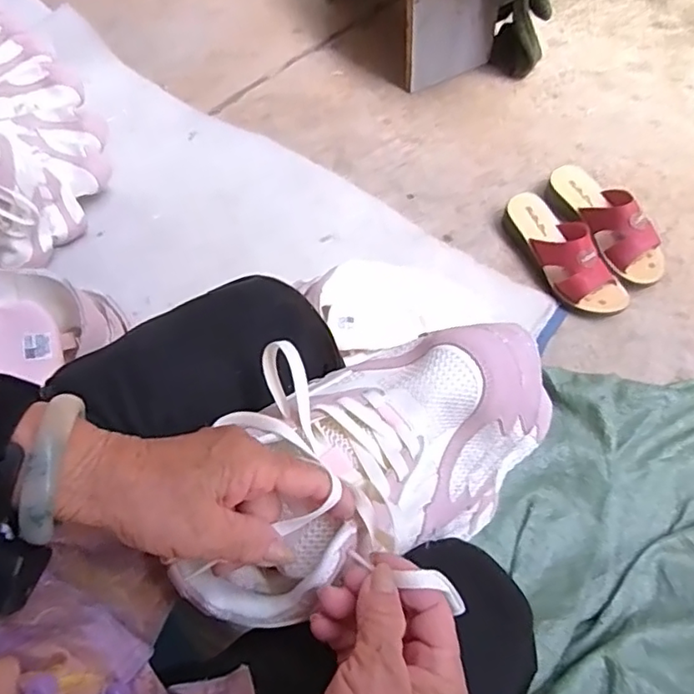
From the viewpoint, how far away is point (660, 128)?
1.075 metres

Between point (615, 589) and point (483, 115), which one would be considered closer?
point (615, 589)

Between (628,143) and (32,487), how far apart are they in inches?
43.41

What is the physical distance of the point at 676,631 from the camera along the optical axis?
2.176ft

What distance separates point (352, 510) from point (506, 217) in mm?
744

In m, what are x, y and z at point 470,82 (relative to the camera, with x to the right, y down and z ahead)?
(0.220, -0.471, 1.086)

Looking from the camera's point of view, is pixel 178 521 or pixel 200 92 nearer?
pixel 178 521

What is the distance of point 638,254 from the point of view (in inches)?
35.29

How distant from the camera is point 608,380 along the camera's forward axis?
0.813 metres

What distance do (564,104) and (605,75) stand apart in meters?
0.123

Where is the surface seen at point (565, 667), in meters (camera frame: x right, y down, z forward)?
(0.249, 0.365, 0.654)

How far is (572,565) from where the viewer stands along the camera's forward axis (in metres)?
0.710

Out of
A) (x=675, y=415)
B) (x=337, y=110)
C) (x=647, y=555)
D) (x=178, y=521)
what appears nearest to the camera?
(x=178, y=521)

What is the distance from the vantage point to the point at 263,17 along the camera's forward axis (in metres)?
1.135

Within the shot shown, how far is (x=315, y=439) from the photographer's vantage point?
0.339 meters

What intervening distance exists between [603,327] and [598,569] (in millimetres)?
352

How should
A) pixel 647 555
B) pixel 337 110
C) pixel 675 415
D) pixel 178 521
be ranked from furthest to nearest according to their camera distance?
pixel 337 110, pixel 675 415, pixel 647 555, pixel 178 521

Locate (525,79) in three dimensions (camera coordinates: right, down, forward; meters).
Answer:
(0.321, -0.479, 1.097)

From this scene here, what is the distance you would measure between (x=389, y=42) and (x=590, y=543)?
2.960 feet

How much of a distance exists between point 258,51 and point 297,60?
7.3 centimetres

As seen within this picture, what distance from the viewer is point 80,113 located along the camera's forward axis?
89.6 centimetres

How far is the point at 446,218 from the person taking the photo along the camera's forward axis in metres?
0.954

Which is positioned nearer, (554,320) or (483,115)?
(554,320)
